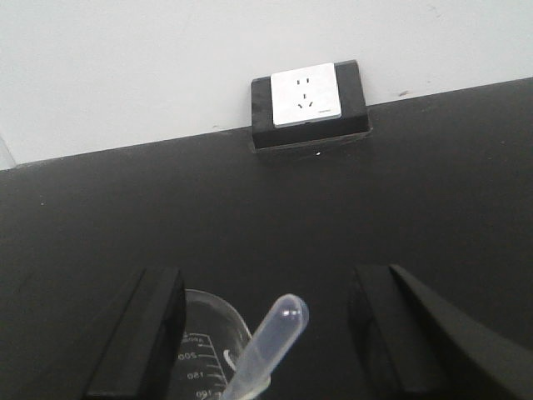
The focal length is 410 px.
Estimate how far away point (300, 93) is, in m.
0.54
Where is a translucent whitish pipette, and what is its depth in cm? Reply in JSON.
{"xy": [286, 320], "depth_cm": 12.6}
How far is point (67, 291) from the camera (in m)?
0.39
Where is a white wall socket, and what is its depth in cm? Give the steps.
Position in the image: (304, 92)
Endpoints: (272, 100), (337, 89)
Span in pixels = sqrt((337 - 272)^2 + (100 - 89)^2) = 66 px
Real span: about 8.6 cm
Depth = focal length * real span / span in pixels = 410 * 8.6 / 66 = 53.4 cm
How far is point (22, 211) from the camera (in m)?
0.55
